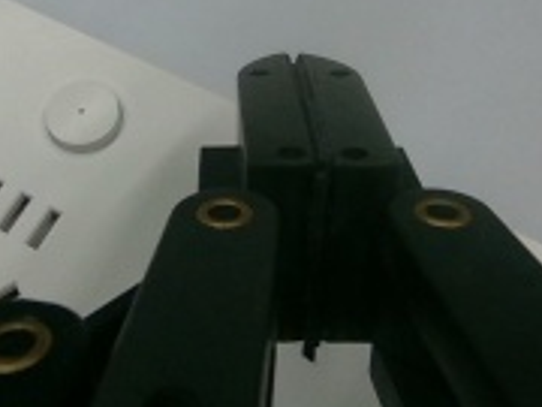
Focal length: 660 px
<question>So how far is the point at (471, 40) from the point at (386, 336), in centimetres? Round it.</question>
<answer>~12 cm</answer>
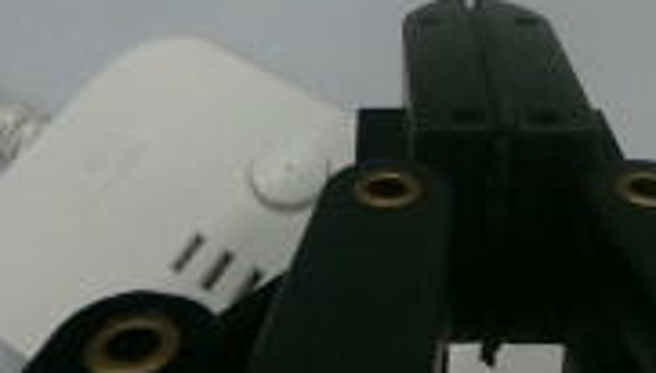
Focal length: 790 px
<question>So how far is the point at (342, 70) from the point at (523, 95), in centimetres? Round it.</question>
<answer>~12 cm</answer>
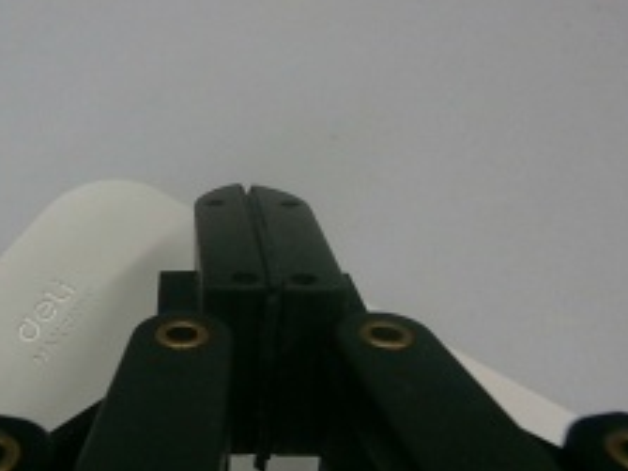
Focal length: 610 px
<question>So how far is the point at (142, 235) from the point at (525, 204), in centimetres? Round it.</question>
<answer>~11 cm</answer>
